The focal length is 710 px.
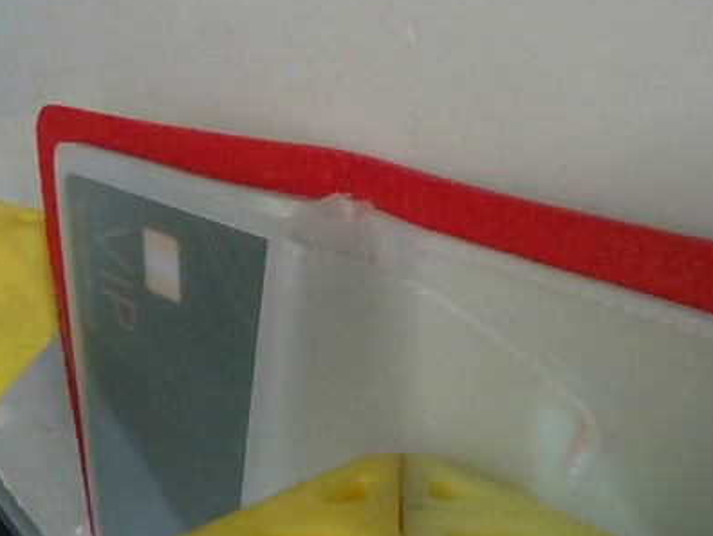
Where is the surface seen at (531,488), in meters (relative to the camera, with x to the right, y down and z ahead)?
(0.020, 0.025, 0.082)

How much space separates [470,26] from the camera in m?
0.082

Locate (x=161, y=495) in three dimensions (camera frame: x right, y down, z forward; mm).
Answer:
(-37, 43, 138)

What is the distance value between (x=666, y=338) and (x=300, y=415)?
0.176 ft

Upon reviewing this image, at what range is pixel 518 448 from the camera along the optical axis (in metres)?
0.081

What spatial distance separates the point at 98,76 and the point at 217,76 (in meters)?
0.046

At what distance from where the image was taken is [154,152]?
0.416ft

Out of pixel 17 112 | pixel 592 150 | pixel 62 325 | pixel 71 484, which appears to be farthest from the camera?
pixel 71 484

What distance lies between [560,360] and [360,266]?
2.8 cm

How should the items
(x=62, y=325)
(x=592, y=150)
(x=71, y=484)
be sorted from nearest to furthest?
(x=592, y=150) → (x=62, y=325) → (x=71, y=484)

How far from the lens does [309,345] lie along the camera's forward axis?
9.7 centimetres

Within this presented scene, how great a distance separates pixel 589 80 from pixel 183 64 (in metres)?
0.080

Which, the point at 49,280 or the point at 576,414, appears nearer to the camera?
the point at 576,414

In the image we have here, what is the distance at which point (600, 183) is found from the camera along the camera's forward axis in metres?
0.075

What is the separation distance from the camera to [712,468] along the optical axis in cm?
6.6

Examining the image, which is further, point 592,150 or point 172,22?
point 172,22

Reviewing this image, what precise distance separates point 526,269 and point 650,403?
0.018m

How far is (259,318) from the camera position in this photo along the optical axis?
0.101 metres

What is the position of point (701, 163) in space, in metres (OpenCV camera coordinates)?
(0.033, -0.010, 0.067)

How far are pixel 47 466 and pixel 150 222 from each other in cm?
16.1

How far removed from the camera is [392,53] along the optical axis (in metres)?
0.092

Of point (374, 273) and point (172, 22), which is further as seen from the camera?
point (172, 22)

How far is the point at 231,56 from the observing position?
0.385ft
